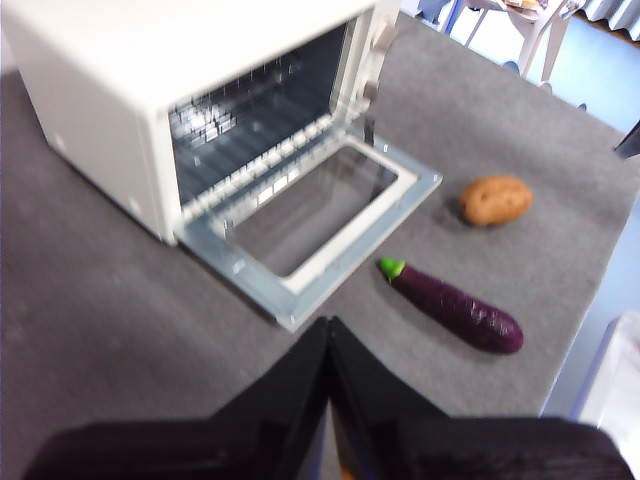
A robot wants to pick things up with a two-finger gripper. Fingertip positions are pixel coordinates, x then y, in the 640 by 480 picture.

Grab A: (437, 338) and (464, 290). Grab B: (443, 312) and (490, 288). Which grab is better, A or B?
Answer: A

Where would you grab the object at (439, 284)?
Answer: [[434, 339], [466, 288]]

